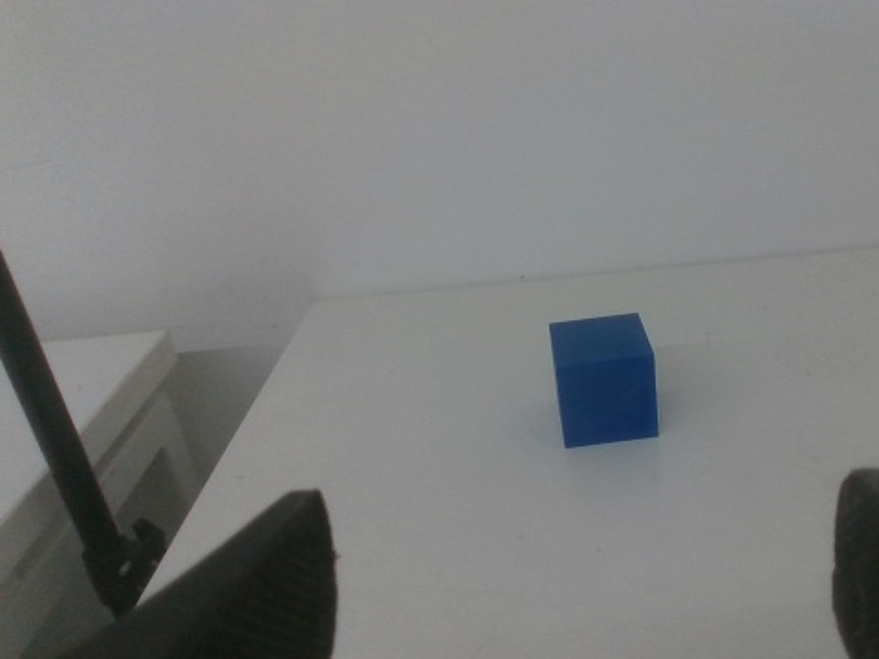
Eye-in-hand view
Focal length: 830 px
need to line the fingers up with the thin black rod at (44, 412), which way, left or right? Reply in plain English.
Easy: left.
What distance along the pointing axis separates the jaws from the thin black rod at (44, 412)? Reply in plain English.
About 26.6cm, forward only.
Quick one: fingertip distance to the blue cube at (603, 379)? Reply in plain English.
roughly 29.9cm
